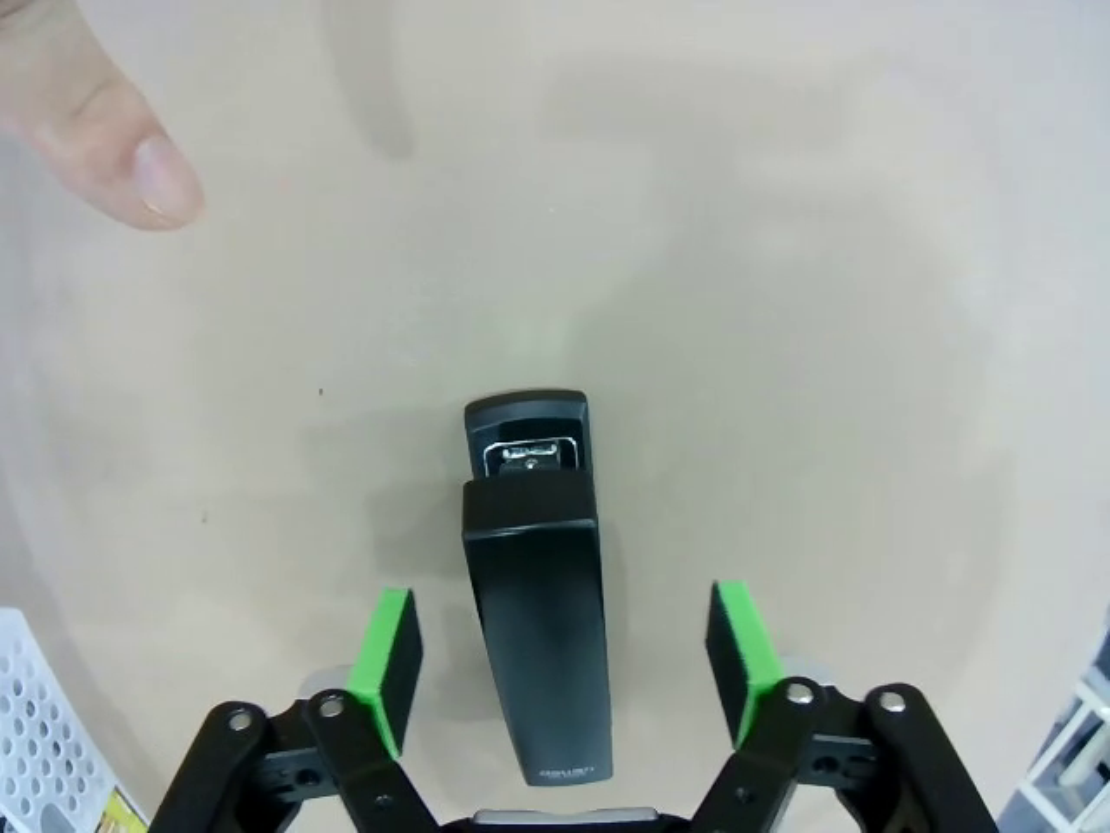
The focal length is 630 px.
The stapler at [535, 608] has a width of 2.6 centimeters.
